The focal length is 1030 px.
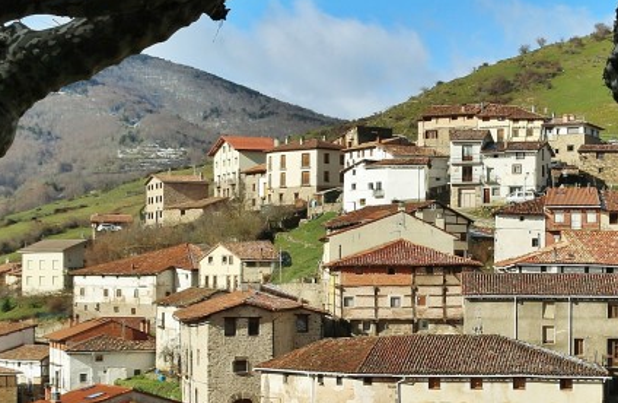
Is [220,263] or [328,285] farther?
[220,263]

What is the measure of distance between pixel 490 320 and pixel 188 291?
1219 inches

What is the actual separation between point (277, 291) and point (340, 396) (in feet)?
72.7

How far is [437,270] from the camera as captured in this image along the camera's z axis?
53406 mm

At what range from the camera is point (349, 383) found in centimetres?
4002

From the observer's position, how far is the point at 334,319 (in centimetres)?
5482

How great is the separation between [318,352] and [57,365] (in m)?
28.0

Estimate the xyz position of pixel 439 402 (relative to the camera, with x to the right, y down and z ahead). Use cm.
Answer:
(493, 756, 3840)

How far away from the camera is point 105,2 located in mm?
4738

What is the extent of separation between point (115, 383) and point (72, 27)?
200ft

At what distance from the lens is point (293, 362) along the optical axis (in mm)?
43250

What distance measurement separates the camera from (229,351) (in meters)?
51.1

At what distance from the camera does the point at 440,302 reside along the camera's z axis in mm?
53273

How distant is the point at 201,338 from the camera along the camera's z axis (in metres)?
51.6

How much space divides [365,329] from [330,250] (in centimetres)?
880

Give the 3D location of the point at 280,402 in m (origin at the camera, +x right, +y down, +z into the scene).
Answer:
(-1.14, 8.43, 43.58)

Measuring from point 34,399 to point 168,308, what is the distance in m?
10.7

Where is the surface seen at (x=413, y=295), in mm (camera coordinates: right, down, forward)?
(5472, 4921, 53486)

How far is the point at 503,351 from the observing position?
39.2m
